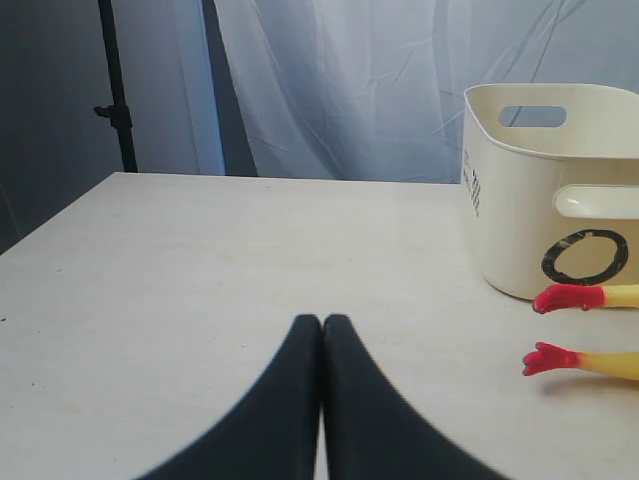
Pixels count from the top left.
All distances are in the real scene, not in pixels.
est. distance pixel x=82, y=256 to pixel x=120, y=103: 0.350m
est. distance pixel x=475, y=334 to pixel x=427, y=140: 0.482m
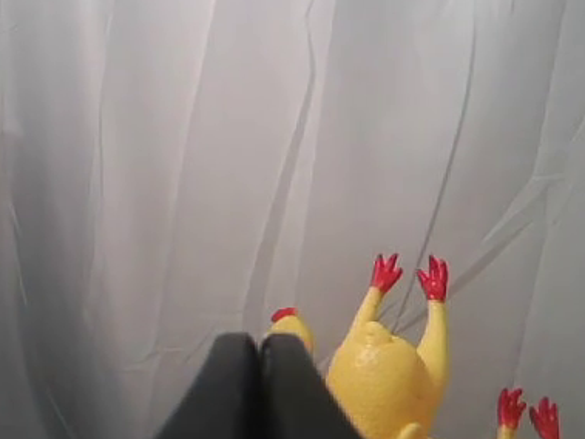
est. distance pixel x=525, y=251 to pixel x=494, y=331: 0.096m
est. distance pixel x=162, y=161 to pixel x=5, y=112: 0.205m
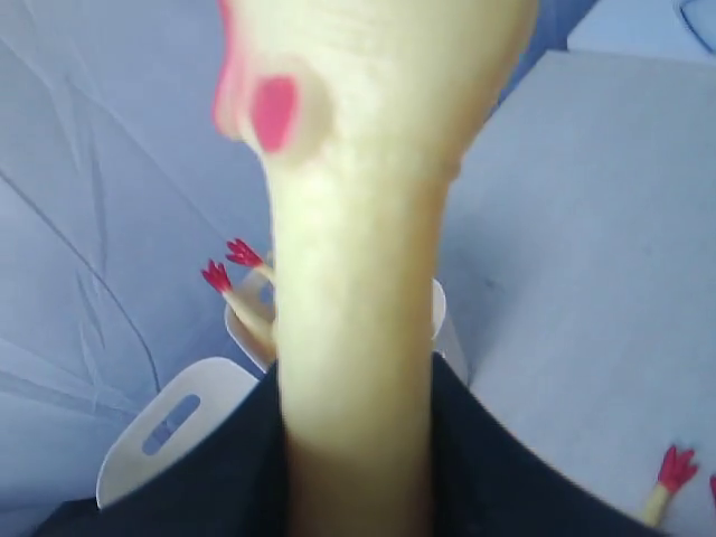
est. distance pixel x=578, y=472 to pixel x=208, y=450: 0.536m
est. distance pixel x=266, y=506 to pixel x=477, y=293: 0.639m
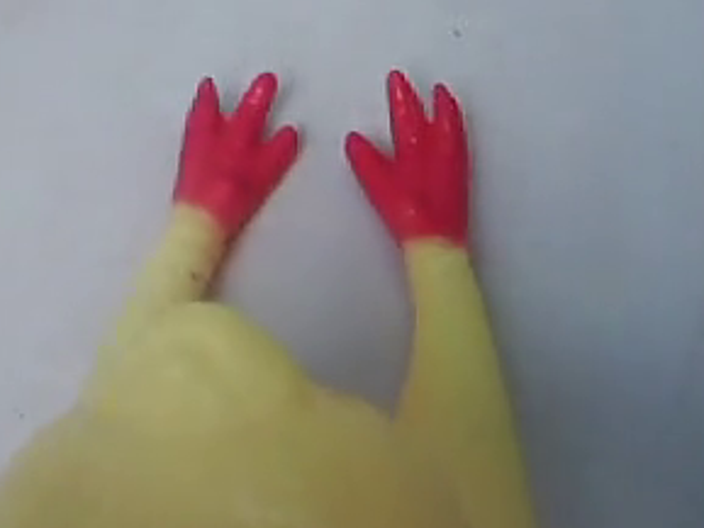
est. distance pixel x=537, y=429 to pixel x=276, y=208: 0.078m
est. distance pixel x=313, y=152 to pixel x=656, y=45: 0.088m
